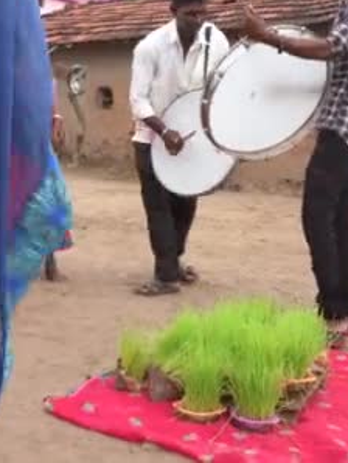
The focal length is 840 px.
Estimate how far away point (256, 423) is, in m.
2.826
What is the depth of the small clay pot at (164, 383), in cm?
308.4
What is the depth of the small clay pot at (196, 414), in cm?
289.5
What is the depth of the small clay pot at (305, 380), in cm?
298.2
